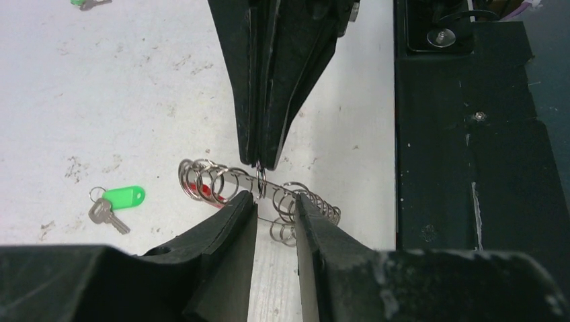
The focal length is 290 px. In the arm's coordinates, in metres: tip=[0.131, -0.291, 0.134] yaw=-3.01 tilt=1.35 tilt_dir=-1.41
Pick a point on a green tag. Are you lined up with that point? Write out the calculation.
Green tag: pixel (125, 197)
Spot straight below the gripper: (296, 245)
Offset right in the picture: about -0.178 m
Offset up in the picture: about 0.050 m
Picture right, in the arm's axes = (cos(yaw), sin(yaw)) = (cos(-3.01), sin(-3.01)) = (-0.991, -0.131)
Picture up, in the arm's axes = (-sin(yaw), cos(yaw)) = (0.131, -0.991)
Move = offset right * picture right + offset up * picture up = -0.178 * (-0.991, -0.131) + 0.050 * (0.131, -0.991) = (0.183, -0.026) m
New position = tip + move = (0.131, -0.291) + (0.183, -0.026) = (0.314, -0.317) m
Length of the move = sqrt(0.183^2 + (-0.026)^2) = 0.185 m
Lined up (within 0.02 m)? 0.185 >= 0.02, so no
